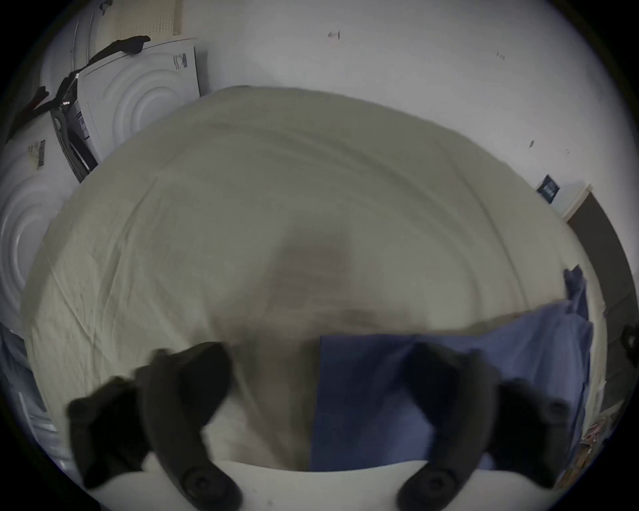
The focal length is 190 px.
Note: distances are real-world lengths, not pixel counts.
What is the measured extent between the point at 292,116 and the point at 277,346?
334mm

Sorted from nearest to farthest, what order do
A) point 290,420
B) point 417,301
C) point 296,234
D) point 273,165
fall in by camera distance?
point 290,420, point 417,301, point 296,234, point 273,165

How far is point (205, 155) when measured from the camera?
0.193 meters

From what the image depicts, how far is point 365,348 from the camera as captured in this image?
0.316 feet

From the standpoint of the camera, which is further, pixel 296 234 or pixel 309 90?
pixel 309 90

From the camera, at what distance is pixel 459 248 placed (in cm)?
13.9

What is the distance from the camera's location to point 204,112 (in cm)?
31.2

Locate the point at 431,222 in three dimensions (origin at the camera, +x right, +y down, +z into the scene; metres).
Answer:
(0.101, -0.031, 0.151)

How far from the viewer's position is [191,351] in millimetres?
66

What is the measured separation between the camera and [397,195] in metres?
0.165

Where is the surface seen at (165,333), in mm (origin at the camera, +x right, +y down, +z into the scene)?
(-103, 52, 92)

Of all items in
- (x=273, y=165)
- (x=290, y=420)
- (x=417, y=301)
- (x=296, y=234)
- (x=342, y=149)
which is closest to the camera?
(x=290, y=420)

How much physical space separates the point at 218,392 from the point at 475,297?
0.598ft

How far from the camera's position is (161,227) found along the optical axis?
134 millimetres

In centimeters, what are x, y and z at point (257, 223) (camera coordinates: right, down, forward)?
(-4.8, -2.5, 13.9)

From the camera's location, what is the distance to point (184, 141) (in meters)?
0.224

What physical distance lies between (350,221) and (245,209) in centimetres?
8.6

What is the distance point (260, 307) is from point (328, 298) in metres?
0.042

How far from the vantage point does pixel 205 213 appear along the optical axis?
143mm

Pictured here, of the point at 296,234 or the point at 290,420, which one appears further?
the point at 296,234

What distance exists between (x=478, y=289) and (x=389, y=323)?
9.0 cm

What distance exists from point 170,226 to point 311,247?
13.0cm
